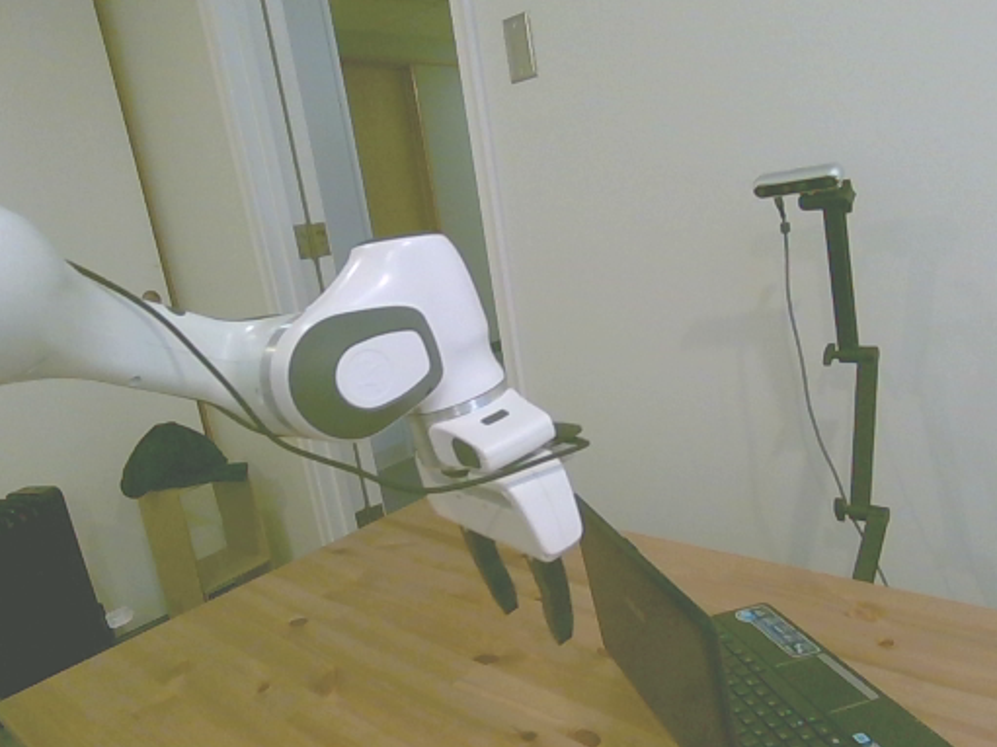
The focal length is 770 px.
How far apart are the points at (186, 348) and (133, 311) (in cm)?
4.3
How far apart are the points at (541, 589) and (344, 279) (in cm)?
28.3
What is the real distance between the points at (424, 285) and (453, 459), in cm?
13.1
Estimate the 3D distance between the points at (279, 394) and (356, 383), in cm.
5.3
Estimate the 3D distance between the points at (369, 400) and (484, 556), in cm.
23.6
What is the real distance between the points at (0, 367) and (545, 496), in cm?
33.5
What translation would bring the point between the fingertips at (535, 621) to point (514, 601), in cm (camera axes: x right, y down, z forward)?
-2.1, -0.9, 3.4
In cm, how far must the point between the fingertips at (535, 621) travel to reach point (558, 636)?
4.8
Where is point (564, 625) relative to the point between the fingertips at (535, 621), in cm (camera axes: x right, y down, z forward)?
2.6, -0.9, -4.3
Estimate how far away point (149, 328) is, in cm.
53.2
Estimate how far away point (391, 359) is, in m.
0.521
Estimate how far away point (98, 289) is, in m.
0.500
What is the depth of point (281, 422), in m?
0.539
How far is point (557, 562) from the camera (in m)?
0.617
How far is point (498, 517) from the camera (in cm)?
60.7
